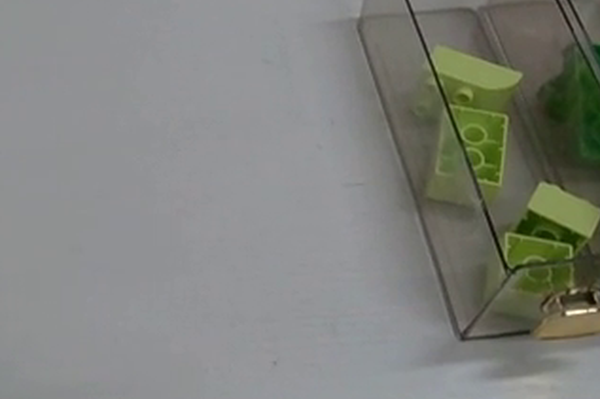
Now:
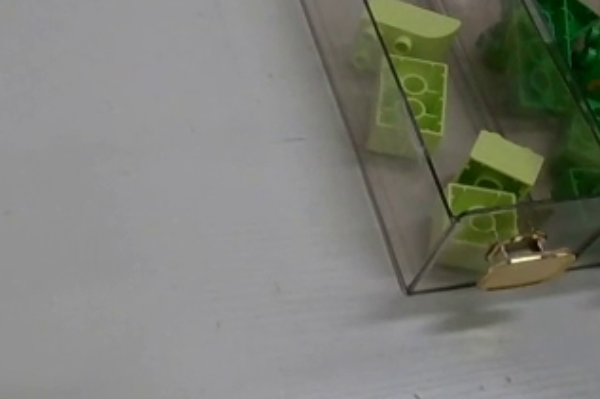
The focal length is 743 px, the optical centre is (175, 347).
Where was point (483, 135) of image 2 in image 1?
[541, 186]
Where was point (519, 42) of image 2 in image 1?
[581, 94]
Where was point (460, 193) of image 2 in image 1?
[517, 243]
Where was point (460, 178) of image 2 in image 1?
[518, 228]
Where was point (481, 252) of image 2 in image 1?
[536, 302]
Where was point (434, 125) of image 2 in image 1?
[492, 175]
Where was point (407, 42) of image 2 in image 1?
[469, 93]
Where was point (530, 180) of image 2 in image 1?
[588, 232]
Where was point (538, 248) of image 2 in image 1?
[594, 301]
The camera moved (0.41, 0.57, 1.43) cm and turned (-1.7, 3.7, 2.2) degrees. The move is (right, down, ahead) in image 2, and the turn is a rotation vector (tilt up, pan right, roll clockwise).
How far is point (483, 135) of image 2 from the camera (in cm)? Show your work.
In image 1: (541, 186)
Lens distortion: small
With the camera's turn undone = (541, 186) rotated by (1.7, -3.7, -2.2) degrees = (479, 155)
Disparity in y = 155 - 135 = 20 px
Pixels from centre = 155 - 347 = -192 px
Depth = (focal length * move down - pixels from centre * move ahead) / disparity = (743 * 0.57 - (-192) * 1.43) / 20 = (423.51 - (-274.56)) / 20 = 698.07 / 20 = 34.9 cm
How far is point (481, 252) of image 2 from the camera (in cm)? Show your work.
In image 1: (536, 302)
Lens distortion: small
With the camera's turn undone = (536, 302) rotated by (1.7, -3.7, -2.2) degrees = (477, 269)
Disparity in y = 269 - 252 = 17 px
Pixels from centre = 269 - 347 = -78 px
Depth = (focal length * move down - pixels from centre * move ahead) / disparity = (743 * 0.57 - (-78) * 1.43) / 17 = (423.51 - (-111.54)) / 17 = 535.05 / 17 = 31.5 cm
